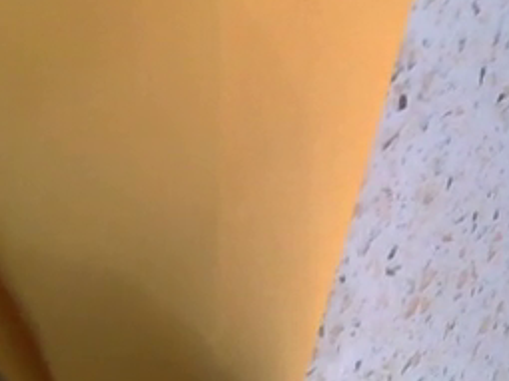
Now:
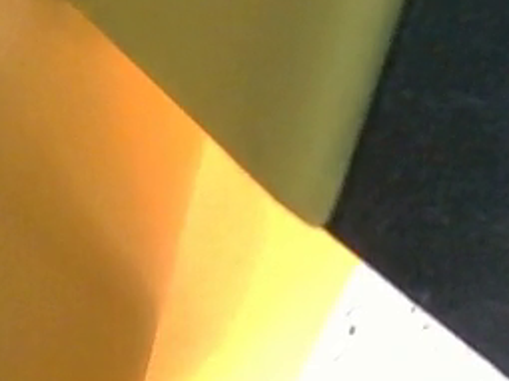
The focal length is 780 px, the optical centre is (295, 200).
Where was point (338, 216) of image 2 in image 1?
moved
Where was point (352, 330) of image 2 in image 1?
[403, 103]
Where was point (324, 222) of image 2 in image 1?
moved
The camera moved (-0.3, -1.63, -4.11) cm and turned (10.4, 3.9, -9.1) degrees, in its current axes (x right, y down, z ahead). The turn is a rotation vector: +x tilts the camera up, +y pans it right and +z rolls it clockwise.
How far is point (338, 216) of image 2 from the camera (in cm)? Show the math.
In image 1: it moved, so can't triangulate
Estimated depth ≈ 5.0 cm
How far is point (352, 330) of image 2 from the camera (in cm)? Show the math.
In image 1: (403, 103)
Lens distortion: small
Without the rotation = (403, 103) rotated by (-10.4, -3.9, 9.1) degrees = (352, 259)
Disparity in y = 259 - 330 = -71 px
Pixels from centre = 259 - 200 = 59 px
Depth = (focal length · move down - pixels from centre · move ahead) / disparity = (780 · (-1.63) - 59 · (-4.11)) / (-71) = (-1271.4 - (-242.49)) / (-71) = -1028.91 / (-71) = 14.5 cm
